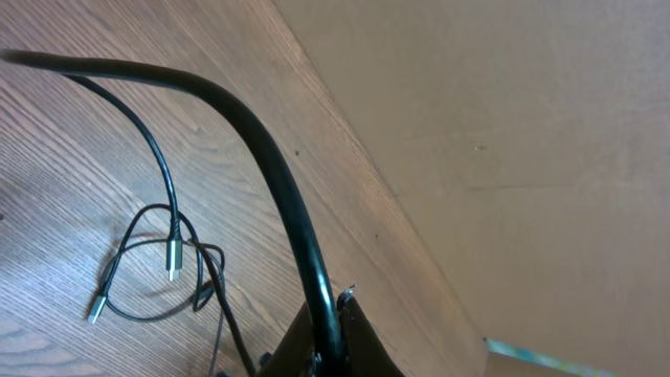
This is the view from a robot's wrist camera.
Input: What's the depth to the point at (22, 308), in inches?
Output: 13
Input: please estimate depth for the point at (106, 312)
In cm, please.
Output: 38
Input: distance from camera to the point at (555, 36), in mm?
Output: 421
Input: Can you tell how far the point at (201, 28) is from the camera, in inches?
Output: 19
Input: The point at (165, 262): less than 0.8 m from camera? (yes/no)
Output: yes
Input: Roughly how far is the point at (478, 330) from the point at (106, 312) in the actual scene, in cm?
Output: 105
